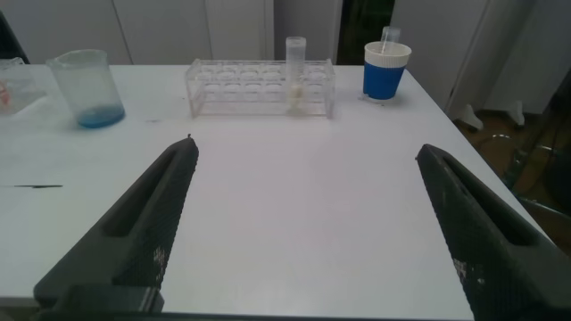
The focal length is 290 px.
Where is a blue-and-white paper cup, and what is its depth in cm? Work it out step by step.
Pixel: (385, 65)
Endpoints: (385, 99), (387, 52)
Size in the image = √((387 - 385)² + (99 - 52)²) = 47 px
Physical size ≈ 8.2 cm
Distance = focal length × physical size / size in the image = 290 × 8.2 / 47 = 50.6 cm
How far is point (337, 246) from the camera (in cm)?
29.0
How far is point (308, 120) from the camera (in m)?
0.476
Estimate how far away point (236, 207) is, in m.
0.331
